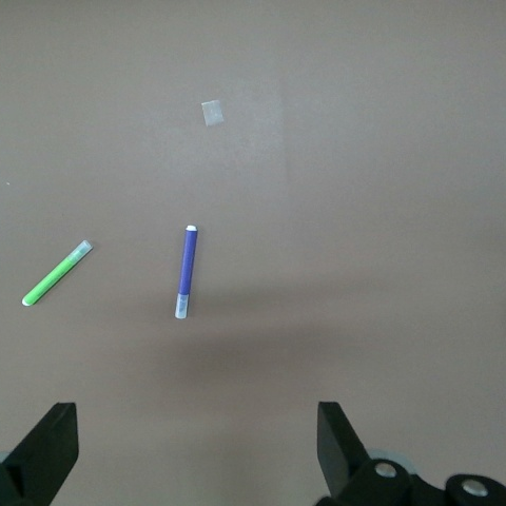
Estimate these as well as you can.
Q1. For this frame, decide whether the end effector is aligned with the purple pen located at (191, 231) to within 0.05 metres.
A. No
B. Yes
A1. A.

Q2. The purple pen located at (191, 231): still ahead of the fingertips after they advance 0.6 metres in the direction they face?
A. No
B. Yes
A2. A.

